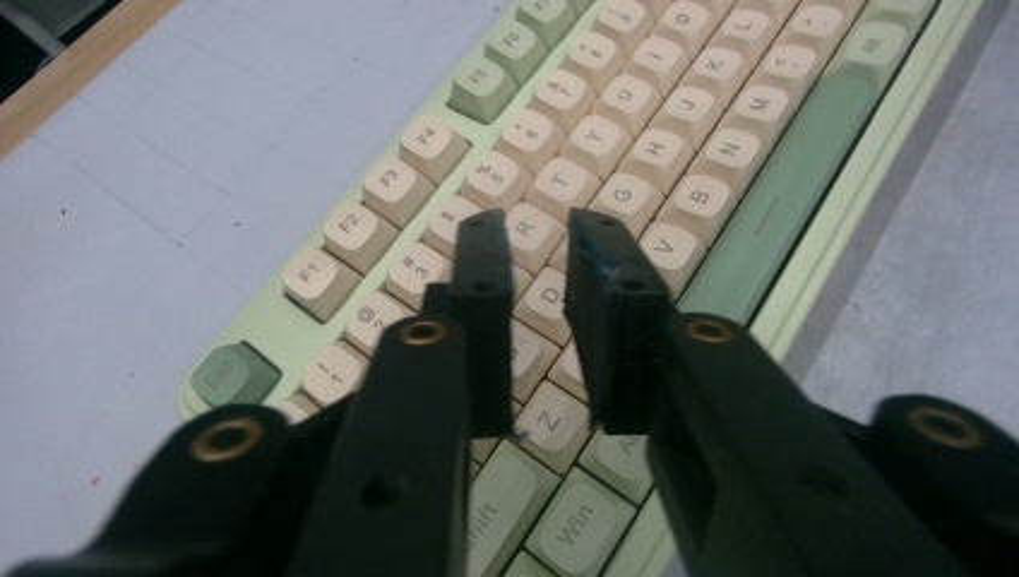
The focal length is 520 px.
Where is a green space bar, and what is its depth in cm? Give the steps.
Pixel: (743, 260)
Endpoints: (756, 183), (812, 216)
Size in pixels = sqrt((812 - 756)^2 + (216 - 183)^2) = 65 px
Physical size ≈ 1.7 cm
Distance = focal length * physical size / size in pixels = 520 * 1.7 / 65 = 13.6 cm
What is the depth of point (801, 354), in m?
0.151
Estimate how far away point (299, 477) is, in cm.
6.2
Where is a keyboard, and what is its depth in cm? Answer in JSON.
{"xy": [702, 116], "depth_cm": 15.9}
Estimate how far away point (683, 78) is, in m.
0.169
